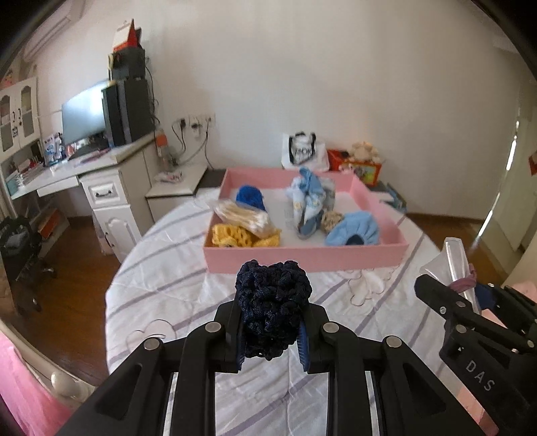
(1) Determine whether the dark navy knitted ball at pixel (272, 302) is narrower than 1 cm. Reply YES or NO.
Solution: NO
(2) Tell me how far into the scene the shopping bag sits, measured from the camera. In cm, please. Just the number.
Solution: 122.7
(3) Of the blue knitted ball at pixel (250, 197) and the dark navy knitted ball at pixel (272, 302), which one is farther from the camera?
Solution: blue knitted ball
